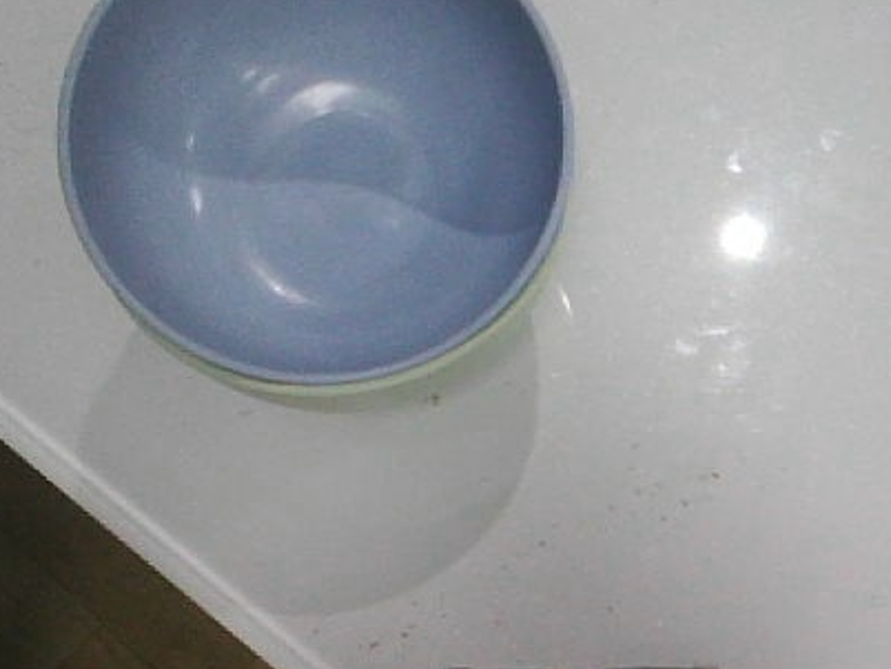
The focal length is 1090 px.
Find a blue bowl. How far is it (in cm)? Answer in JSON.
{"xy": [315, 158], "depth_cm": 34.8}
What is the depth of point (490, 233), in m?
0.335
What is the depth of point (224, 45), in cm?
32.5
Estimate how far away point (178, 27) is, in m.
0.312
